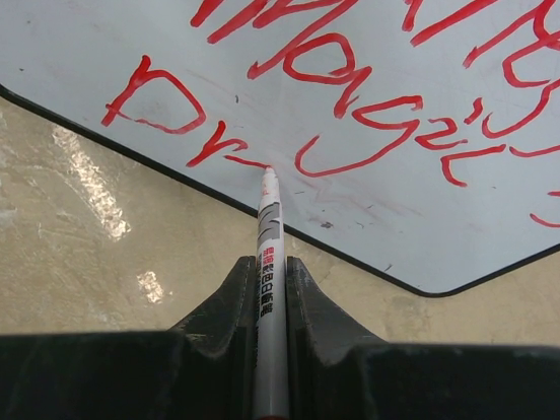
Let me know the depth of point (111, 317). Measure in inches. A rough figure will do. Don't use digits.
nine inches
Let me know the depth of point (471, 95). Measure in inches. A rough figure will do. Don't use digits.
six inches
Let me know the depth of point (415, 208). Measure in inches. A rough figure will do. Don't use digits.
eight inches
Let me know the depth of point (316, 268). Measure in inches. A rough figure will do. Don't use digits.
ten inches
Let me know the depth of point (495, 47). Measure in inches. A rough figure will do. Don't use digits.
six inches
